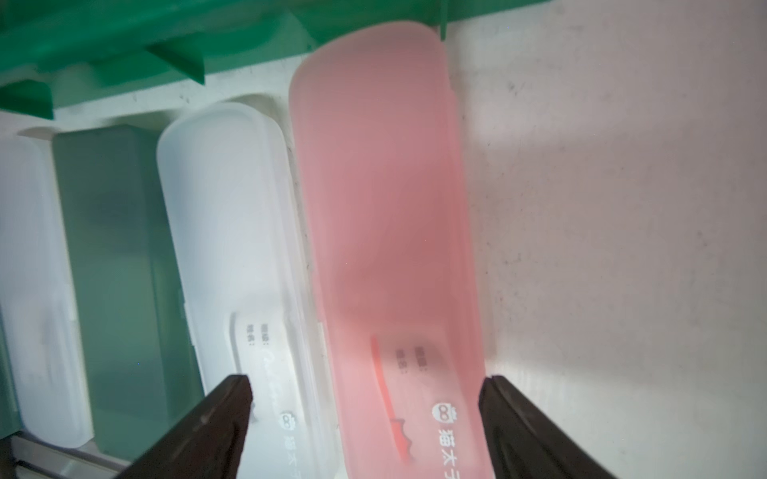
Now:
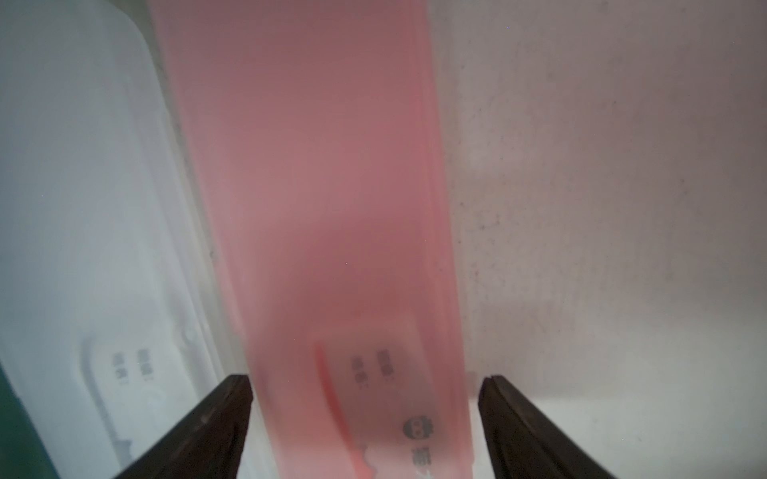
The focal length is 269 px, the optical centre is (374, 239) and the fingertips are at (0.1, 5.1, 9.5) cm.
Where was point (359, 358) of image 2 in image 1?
[401, 350]
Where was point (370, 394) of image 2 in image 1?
[408, 379]
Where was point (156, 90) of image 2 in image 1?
[286, 161]
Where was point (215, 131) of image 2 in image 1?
[318, 188]
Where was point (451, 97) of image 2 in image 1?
[480, 165]
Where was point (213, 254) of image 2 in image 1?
[309, 267]
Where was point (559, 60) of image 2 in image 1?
[568, 137]
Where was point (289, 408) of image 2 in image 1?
[350, 380]
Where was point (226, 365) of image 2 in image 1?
[312, 343]
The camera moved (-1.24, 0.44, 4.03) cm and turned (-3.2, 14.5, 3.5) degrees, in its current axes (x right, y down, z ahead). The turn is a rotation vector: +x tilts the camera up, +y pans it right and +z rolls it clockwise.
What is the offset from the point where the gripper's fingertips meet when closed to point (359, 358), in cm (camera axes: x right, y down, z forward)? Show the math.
Same point in image 1: (401, 350)
Lens distortion: small, but non-square pixels can throw off triangulation
Depth by eye: about 11.4 cm
Right of the camera: about -0.7 cm
Down from the camera: about 4.7 cm
From the fingertips = (right, down, depth) - fingertips = (-0.7, 4.7, 11.4) - (0.1, 5.1, 9.5) = (-0.8, -0.4, 1.9) cm
Is that point where the fingertips would close? no
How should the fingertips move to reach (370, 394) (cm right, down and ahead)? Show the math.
Same point in image 1: (408, 379)
Lens distortion: small
Without the rotation = (408, 379) rotated by (3.2, -14.5, -3.5) degrees = (347, 360)
Disparity in y = 360 - 394 = -34 px
Pixels from centre = 360 - 239 = 121 px
Depth = (focal length * move down - pixels from centre * move ahead) / disparity = (269 * 0.44 - 121 * 4.03) / (-34) = (118.36 - 487.63) / (-34) = -369.27 / (-34) = 10.9 cm
Right of the camera: about -0.2 cm
Down from the camera: about 5.9 cm
From the fingertips = (right, down, depth) - fingertips = (-0.2, 5.9, 10.9) - (0.1, 5.1, 9.5) = (-0.3, 0.8, 1.4) cm
Is that point where the fingertips would close? maybe
